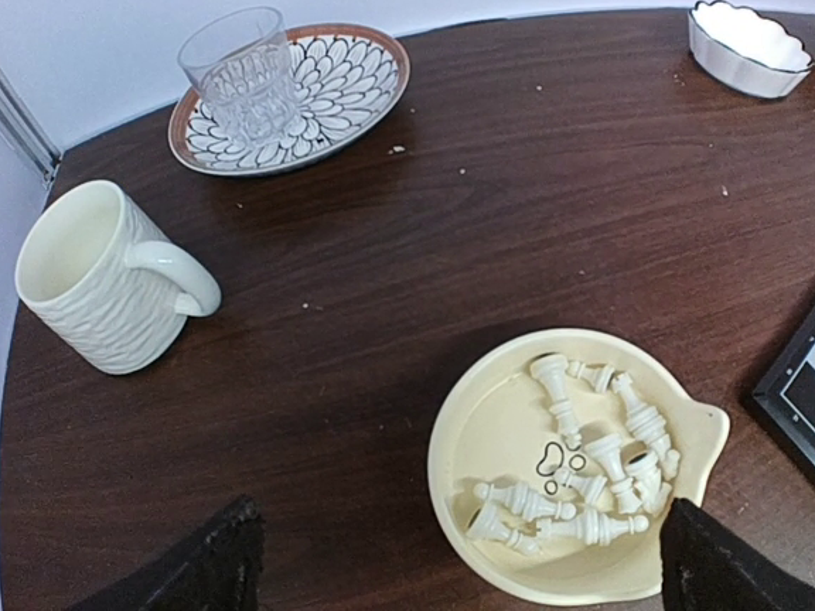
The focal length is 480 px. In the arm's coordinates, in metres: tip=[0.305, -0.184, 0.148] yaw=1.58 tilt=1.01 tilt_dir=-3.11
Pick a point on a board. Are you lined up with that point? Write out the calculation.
Board: at (805, 395)
Spot straight below the gripper: (470, 547)
Offset right in the picture ≈ 0.193 m
Offset up in the picture ≈ 0.063 m
Picture right, in the arm's axes = (cos(yaw), sin(yaw)) = (cos(1.58), sin(1.58)) = (-0.009, 1.000)
Picture up, in the arm's axes = (-sin(yaw), cos(yaw)) = (-1.000, -0.009)
Move = offset right * picture right + offset up * picture up = 0.193 * (-0.009, 1.000) + 0.063 * (-1.000, -0.009) = (-0.065, 0.192) m
New position = tip + move = (0.305, -0.184) + (-0.065, 0.192) = (0.240, 0.008) m
Length of the move = sqrt((-0.065)^2 + 0.192^2) = 0.203 m
Lined up (within 0.02 m)? 0.203 >= 0.02, so no
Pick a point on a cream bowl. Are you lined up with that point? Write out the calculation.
Cream bowl: at (494, 430)
Spot straight below the gripper: (470, 547)
Offset right in the picture ≈ 0.011 m
Offset up in the picture ≈ 0.059 m
Picture right, in the arm's axes = (cos(yaw), sin(yaw)) = (cos(1.58), sin(1.58)) = (-0.009, 1.000)
Picture up, in the arm's axes = (-sin(yaw), cos(yaw)) = (-1.000, -0.009)
Move = offset right * picture right + offset up * picture up = 0.011 * (-0.009, 1.000) + 0.059 * (-1.000, -0.009) = (-0.059, 0.010) m
New position = tip + move = (0.305, -0.184) + (-0.059, 0.010) = (0.246, -0.174) m
Length of the move = sqrt((-0.059)^2 + 0.010^2) = 0.060 m
Lined up (within 0.02 m)? 0.060 >= 0.02, so no
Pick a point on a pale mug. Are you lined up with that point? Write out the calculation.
Pale mug: at (101, 275)
Spot straight below the gripper: (470, 547)
Offset right in the picture ≈ -0.195 m
Offset up in the picture ≈ 0.109 m
Picture right, in the arm's axes = (cos(yaw), sin(yaw)) = (cos(1.58), sin(1.58)) = (-0.009, 1.000)
Picture up, in the arm's axes = (-sin(yaw), cos(yaw)) = (-1.000, -0.009)
Move = offset right * picture right + offset up * picture up = -0.195 * (-0.009, 1.000) + 0.109 * (-1.000, -0.009) = (-0.107, -0.196) m
New position = tip + move = (0.305, -0.184) + (-0.107, -0.196) = (0.198, -0.380) m
Length of the move = sqrt((-0.107)^2 + (-0.196)^2) = 0.223 m
Lined up (within 0.02 m)? 0.223 >= 0.02, so no
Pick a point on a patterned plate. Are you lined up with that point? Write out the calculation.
Patterned plate: at (350, 70)
Spot straight below the gripper: (470, 547)
Offset right in the picture ≈ -0.108 m
Offset up in the picture ≈ 0.370 m
Picture right, in the arm's axes = (cos(yaw), sin(yaw)) = (cos(1.58), sin(1.58)) = (-0.009, 1.000)
Picture up, in the arm's axes = (-sin(yaw), cos(yaw)) = (-1.000, -0.009)
Move = offset right * picture right + offset up * picture up = -0.108 * (-0.009, 1.000) + 0.370 * (-1.000, -0.009) = (-0.369, -0.111) m
New position = tip + move = (0.305, -0.184) + (-0.369, -0.111) = (-0.064, -0.295) m
Length of the move = sqrt((-0.369)^2 + (-0.111)^2) = 0.385 m
Lined up (within 0.02 m)? 0.385 >= 0.02, so no
